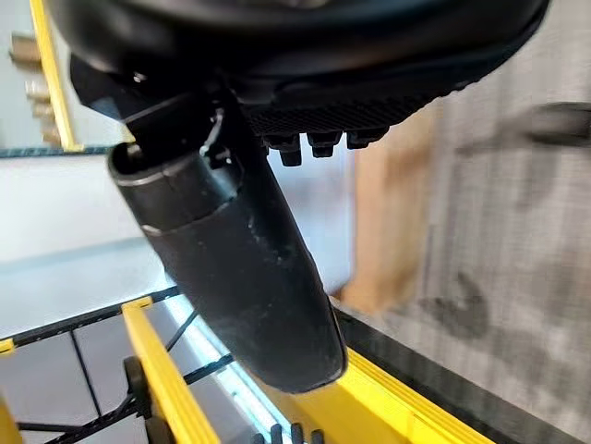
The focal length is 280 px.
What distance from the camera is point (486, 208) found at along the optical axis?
0.594 meters

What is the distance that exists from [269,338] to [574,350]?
723 millimetres

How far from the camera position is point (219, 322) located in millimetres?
75

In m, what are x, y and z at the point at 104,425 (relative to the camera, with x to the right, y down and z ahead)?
(-0.695, 0.711, 1.030)

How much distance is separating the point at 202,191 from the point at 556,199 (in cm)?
66.7

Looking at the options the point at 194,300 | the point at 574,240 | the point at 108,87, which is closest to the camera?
the point at 108,87

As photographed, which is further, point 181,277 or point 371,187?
point 371,187

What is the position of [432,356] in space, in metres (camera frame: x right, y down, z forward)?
(0.378, 0.340, 0.763)

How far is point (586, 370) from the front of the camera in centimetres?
51.1

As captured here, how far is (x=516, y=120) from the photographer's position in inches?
20.74

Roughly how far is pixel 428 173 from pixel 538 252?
0.879 feet

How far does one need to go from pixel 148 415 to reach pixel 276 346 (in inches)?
41.98

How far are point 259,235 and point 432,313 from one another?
0.801 m

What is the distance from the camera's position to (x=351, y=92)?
0.058 metres

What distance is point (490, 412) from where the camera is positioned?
66.4cm

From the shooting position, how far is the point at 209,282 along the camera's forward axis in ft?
0.220

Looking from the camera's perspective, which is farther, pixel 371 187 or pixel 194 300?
pixel 371 187

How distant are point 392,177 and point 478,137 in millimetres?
195

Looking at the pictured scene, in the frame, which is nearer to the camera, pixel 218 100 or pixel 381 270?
pixel 218 100

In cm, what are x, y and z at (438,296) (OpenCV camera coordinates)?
(37.1, 16.6, 72.0)

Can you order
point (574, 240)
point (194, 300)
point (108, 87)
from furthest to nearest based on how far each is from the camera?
point (574, 240) → point (194, 300) → point (108, 87)

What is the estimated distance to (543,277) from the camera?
21.34 inches

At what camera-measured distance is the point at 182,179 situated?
0.054 m
